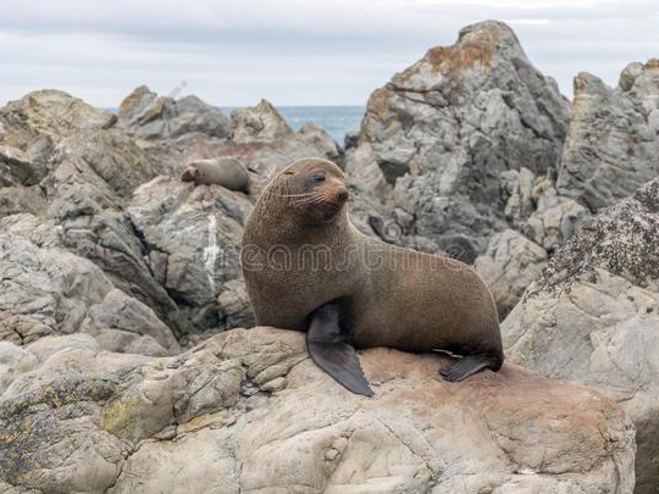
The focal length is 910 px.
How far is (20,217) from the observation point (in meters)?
15.3

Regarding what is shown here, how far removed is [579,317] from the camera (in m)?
8.37

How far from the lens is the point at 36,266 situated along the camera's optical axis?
1176 centimetres

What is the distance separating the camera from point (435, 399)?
6198mm

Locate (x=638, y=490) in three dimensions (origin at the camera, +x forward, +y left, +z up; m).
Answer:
(7.76, -2.64, -2.08)

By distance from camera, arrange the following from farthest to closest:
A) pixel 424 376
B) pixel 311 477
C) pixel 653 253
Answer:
pixel 653 253 → pixel 424 376 → pixel 311 477

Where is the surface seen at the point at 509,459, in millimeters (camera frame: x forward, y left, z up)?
(5829, -1155, -1362)

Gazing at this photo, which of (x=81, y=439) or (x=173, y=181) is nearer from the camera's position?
(x=81, y=439)

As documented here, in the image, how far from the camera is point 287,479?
211 inches

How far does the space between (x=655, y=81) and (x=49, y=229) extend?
20.4 m

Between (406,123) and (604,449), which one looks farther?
(406,123)

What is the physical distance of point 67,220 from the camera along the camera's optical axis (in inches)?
681

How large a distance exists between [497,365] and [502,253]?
451 inches

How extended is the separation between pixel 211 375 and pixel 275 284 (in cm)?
103

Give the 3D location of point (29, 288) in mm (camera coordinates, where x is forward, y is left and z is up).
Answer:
(11266, 3723, -516)

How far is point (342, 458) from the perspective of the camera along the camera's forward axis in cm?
553

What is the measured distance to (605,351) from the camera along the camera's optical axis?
8112 mm

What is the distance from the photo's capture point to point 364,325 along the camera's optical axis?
704cm

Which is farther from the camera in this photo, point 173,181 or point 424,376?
point 173,181

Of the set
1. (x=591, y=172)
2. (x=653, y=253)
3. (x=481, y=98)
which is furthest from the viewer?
(x=481, y=98)

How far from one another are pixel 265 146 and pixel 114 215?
7.66 m

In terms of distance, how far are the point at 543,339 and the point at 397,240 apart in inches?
532

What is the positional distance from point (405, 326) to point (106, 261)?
10548 millimetres
